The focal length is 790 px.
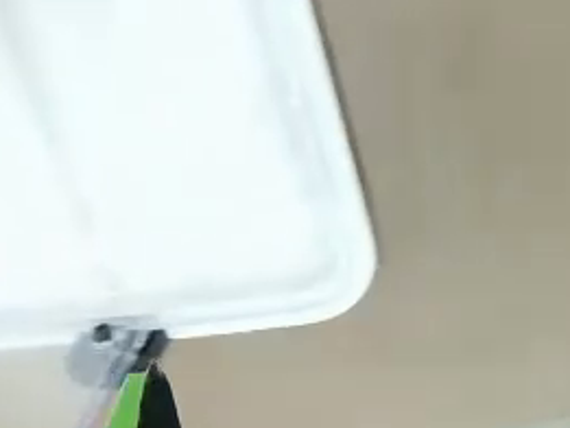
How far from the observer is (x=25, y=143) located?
42.6 centimetres

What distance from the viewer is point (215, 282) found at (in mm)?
445

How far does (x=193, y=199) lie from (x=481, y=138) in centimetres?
15.5

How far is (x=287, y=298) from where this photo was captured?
1.415 feet

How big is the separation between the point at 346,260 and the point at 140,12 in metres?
0.164

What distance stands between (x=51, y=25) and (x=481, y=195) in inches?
9.49

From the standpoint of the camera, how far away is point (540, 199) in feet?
1.319

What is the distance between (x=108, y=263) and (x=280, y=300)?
0.103m

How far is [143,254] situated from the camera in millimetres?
445

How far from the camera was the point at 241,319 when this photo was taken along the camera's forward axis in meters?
0.435

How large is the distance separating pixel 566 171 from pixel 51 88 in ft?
0.902

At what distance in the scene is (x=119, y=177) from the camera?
16.74 inches

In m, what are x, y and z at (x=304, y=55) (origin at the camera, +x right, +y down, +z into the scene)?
(0.009, -0.072, 0.356)

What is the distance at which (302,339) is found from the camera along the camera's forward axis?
471 mm

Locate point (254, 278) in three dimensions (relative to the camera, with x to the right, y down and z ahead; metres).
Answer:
(-0.017, 0.036, 0.439)

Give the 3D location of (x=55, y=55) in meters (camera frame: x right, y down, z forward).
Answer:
(-0.121, -0.081, 0.397)

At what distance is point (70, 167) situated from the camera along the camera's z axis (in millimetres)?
428

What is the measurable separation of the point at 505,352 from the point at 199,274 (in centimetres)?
18.5
